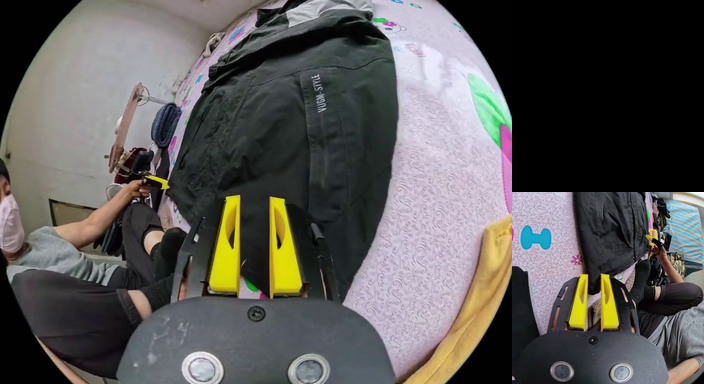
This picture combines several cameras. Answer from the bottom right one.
1. Say the depth of the surface at (x=538, y=246). Answer in m.
0.079 metres.
2. Any idea how far the surface at (x=522, y=241) is from the surface at (x=646, y=255) (m)?
0.795 metres.
3. How far away does the surface at (x=587, y=272) sit from the point where this was shot (m)?
0.166 metres.
4. What depth does the camera see the surface at (x=530, y=310) at (m)?
0.082 metres.
5. Please tell me the depth of the surface at (x=646, y=255) as seen from the camera. Answer in m.
0.670 metres.
6. Nearer to camera: the surface at (x=580, y=247), or the surface at (x=522, y=241)?
The surface at (x=522, y=241).
7. What's the spatial distance between the surface at (x=580, y=247) and the surface at (x=630, y=254) (m)?
0.233 metres.
8. Estimate depth: the surface at (x=630, y=254). Answer in m.
0.319 metres.
